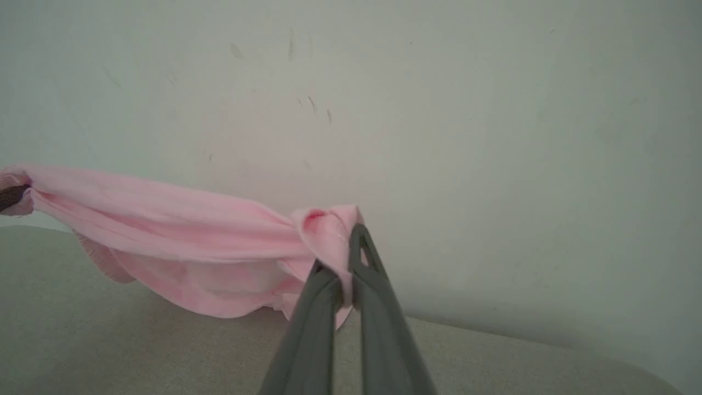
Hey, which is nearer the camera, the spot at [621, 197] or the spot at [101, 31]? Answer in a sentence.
From the camera's viewpoint, the closer of the spot at [621, 197] and the spot at [101, 31] is the spot at [621, 197].

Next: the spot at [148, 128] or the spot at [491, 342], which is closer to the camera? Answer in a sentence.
Weighing the spot at [148, 128] against the spot at [491, 342] for camera distance, the nearer is the spot at [491, 342].

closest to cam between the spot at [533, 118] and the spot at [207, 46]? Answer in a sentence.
In the depth comparison of the spot at [533, 118] and the spot at [207, 46], the closer one is the spot at [533, 118].

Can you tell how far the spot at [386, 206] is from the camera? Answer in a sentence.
The depth of the spot at [386, 206] is 12.7 inches.

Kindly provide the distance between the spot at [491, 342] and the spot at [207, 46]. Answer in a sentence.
A string stretched from the spot at [491, 342] to the spot at [207, 46] would measure 16.6 inches.

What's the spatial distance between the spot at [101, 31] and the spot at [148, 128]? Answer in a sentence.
Taking depth into account, the spot at [101, 31] and the spot at [148, 128] are 4.6 inches apart.

